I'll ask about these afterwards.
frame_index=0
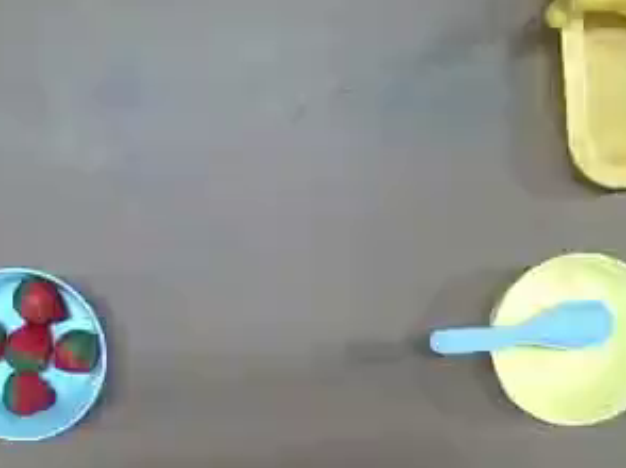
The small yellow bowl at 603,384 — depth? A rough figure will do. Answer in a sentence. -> The distance from the camera to the small yellow bowl at 603,384 is 60 cm.
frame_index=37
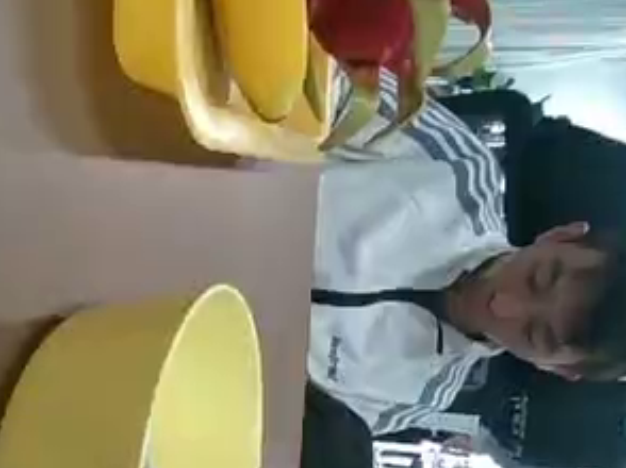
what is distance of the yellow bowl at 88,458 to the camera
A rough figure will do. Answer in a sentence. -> Measured from the camera, the yellow bowl at 88,458 is 18 cm away.
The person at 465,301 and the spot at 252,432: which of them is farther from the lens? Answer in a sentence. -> Comparing the spot at 252,432 and the person at 465,301, the more distant object is the person at 465,301.
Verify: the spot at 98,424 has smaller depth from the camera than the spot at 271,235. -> Yes
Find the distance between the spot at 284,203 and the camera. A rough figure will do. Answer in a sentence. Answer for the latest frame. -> The spot at 284,203 sits 52 cm from the camera.
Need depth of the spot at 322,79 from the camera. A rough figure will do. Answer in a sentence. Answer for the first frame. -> The distance between the lens and the spot at 322,79 is 60 cm.
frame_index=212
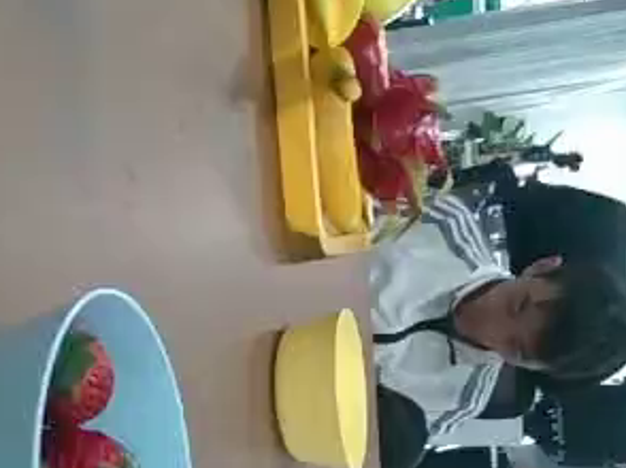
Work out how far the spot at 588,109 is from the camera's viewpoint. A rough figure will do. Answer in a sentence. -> The camera is separated from the spot at 588,109 by 667 cm.
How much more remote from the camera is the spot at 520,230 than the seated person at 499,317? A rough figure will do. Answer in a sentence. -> The front-to-back separation from the seated person at 499,317 back to the spot at 520,230 is 25 cm.
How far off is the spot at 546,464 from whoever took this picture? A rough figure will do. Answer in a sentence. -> From the lens, the spot at 546,464 is about 250 cm away.
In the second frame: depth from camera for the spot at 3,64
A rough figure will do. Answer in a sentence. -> The spot at 3,64 lies at roughly 20 cm from the camera.
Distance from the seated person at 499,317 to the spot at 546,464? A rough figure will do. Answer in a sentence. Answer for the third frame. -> The segment joining the spot at 546,464 and the seated person at 499,317 has a length of 132 cm.
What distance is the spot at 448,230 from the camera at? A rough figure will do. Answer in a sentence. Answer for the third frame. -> The image puts the spot at 448,230 at a depth of 147 cm.
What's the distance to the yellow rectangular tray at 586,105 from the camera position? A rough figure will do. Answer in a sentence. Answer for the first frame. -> The range from the camera to the yellow rectangular tray at 586,105 is 59 cm.
